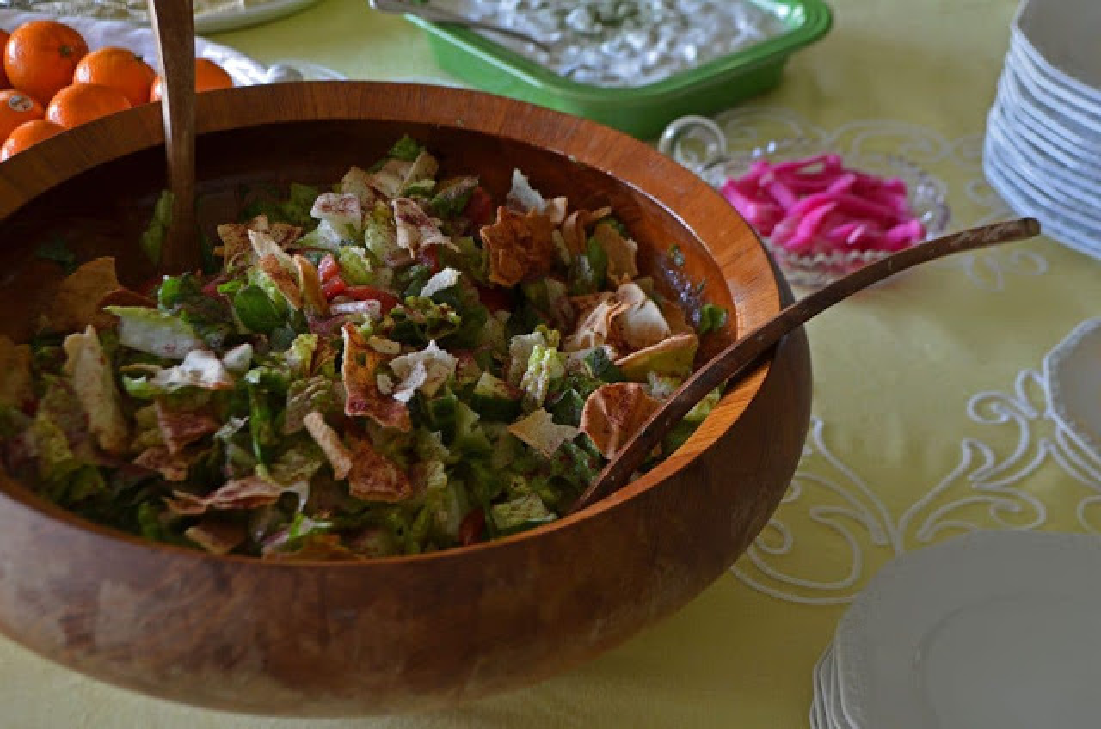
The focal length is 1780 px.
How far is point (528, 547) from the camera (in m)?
0.736
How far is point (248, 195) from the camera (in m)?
0.957
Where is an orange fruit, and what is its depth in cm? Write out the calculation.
Position in the image: (85, 104)
Opposite edges: (47, 110), (126, 98)
Size in the image = √((126 - 47)² + (110 - 98)²) = 80 px
Physical size ≈ 4.8 cm
Depth = focal length × physical size / size in the image = 1780 × 4.8 / 80 = 106.8 cm
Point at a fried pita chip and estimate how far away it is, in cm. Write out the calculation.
Position in the image: (231, 496)
Opposite edges: (167, 506), (307, 485)
Size in the image = √((307 - 167)² + (506 - 485)²) = 142 px
Physical size ≈ 6.2 cm
Depth = focal length × physical size / size in the image = 1780 × 6.2 / 142 = 77.7 cm
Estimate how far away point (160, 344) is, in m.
0.838
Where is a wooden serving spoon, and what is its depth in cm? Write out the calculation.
Position in the image: (773, 336)
Opposite edges: (570, 508), (1031, 219)
Size in the image = √((1031 - 570)² + (508 - 219)²) = 544 px
Physical size ≈ 25.3 cm
Depth = focal length × physical size / size in the image = 1780 × 25.3 / 544 = 82.8 cm
